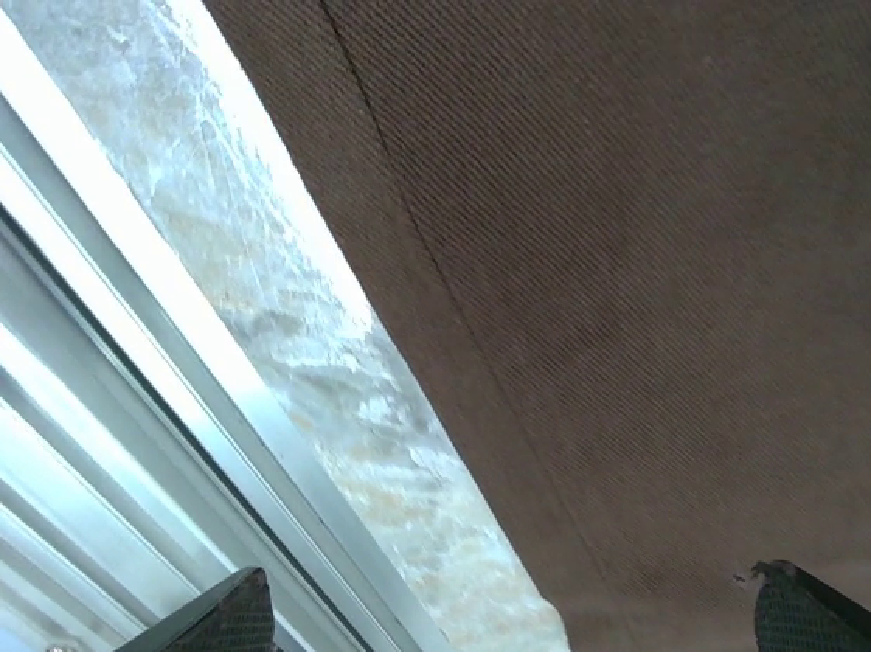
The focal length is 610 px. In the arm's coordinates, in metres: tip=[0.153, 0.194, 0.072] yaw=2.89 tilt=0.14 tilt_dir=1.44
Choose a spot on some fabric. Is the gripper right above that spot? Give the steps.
Fabric: at (668, 244)
Where the gripper would land: (506, 362)
Offset right in the picture: about 0.036 m
Offset up in the picture: about 0.030 m
Picture right, in the arm's axes = (cos(yaw), sin(yaw)) = (cos(2.89), sin(2.89)) = (-0.969, 0.249)
Picture up, in the arm's axes = (-sin(yaw), cos(yaw)) = (-0.249, -0.969)
Move = offset right * picture right + offset up * picture up = 0.036 * (-0.969, 0.249) + 0.030 * (-0.249, -0.969) = (-0.042, -0.020) m
Goal = tip + move = (0.153, 0.194) + (-0.042, -0.020) = (0.111, 0.174) m
Length of the move = sqrt((-0.042)^2 + (-0.020)^2) = 0.047 m
Lined up (within 0.02 m)? 0.047 >= 0.02, so no
